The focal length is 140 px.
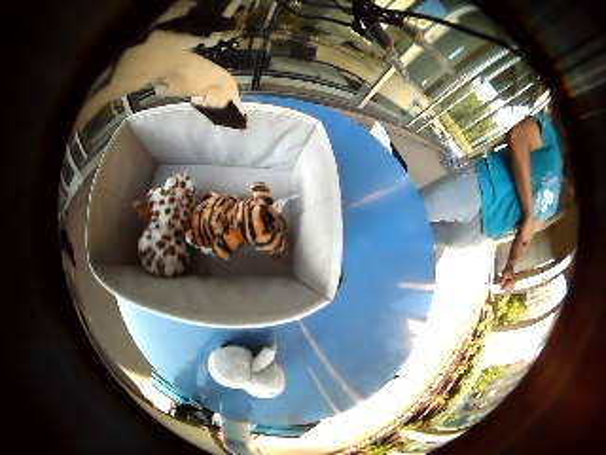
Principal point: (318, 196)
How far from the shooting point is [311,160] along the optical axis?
7.89 inches

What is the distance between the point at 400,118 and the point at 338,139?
2.42 metres

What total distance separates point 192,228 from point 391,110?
8.834 feet

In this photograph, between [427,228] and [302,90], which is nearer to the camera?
[427,228]

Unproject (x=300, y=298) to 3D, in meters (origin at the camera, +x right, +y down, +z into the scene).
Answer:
(-0.016, 0.088, 0.133)

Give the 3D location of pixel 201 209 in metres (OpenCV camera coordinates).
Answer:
(-0.157, -0.004, 0.163)

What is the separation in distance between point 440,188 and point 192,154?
0.79 metres

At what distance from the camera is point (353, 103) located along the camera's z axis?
1.41 m

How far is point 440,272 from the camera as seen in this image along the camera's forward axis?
1.83 metres

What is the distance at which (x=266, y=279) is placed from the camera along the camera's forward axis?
198 mm

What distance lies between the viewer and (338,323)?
0.27m

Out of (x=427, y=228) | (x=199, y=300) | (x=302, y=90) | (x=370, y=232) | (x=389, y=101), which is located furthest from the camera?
(x=389, y=101)

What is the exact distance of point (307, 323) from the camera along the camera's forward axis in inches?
9.63

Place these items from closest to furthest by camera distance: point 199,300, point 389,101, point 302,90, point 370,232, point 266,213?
point 199,300 < point 266,213 < point 370,232 < point 302,90 < point 389,101

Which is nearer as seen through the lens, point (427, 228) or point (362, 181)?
point (362, 181)

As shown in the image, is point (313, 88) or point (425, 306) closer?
point (425, 306)

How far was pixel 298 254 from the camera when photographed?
0.709 feet

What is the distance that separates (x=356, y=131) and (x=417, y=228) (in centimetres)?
41.8

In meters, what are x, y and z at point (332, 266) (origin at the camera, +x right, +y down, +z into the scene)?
(0.016, 0.053, 0.134)

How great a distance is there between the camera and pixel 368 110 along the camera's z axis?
1533mm

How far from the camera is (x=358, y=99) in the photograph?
1.41m

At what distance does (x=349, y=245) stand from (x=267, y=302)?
0.791ft

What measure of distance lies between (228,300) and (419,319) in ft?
2.02
